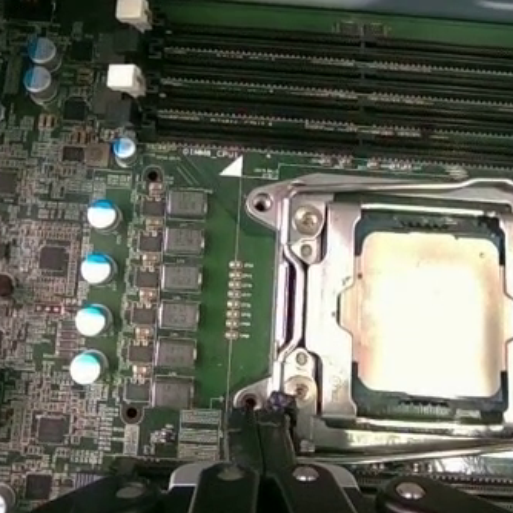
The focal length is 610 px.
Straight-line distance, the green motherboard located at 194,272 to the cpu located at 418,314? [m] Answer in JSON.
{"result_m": 0.062}

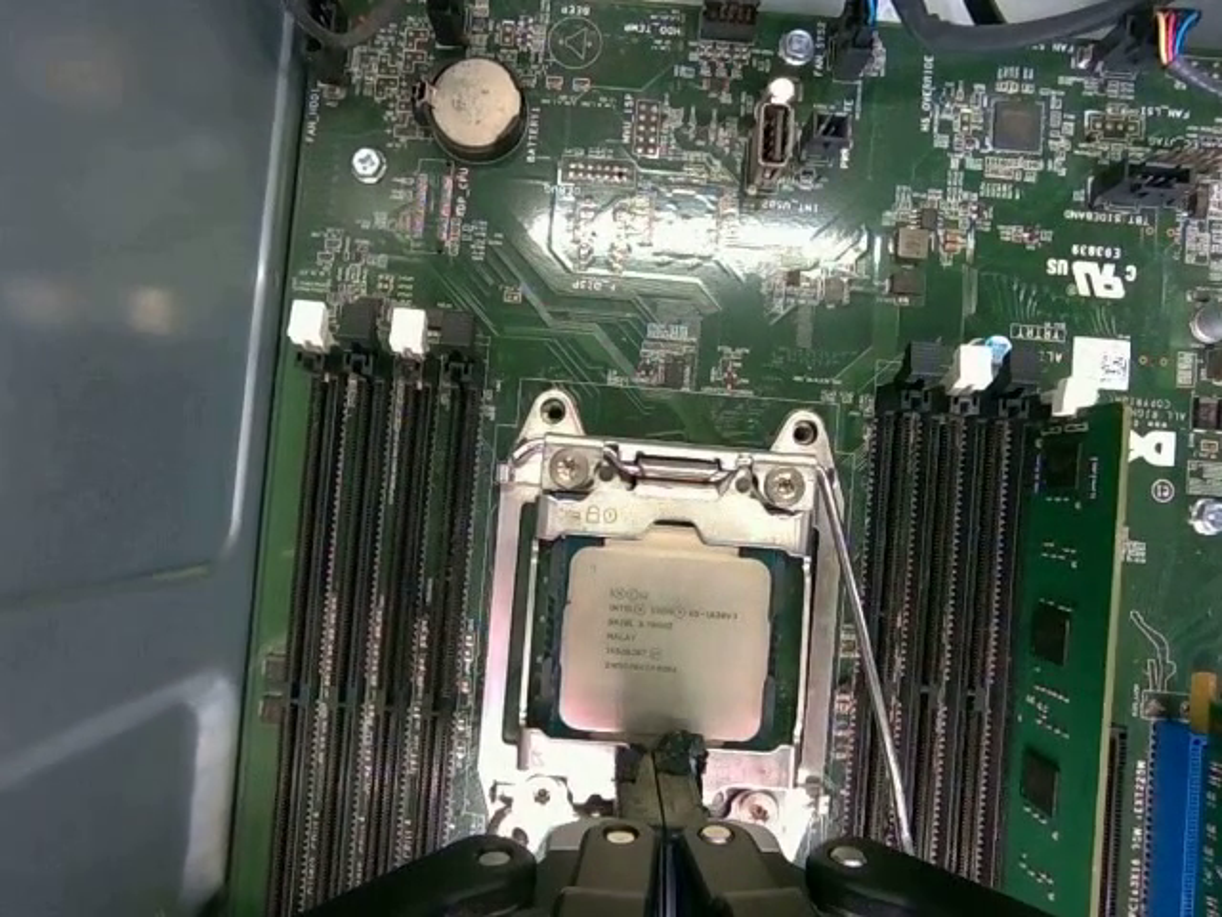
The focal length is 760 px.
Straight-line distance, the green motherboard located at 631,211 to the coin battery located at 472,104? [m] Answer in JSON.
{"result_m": 0.042}

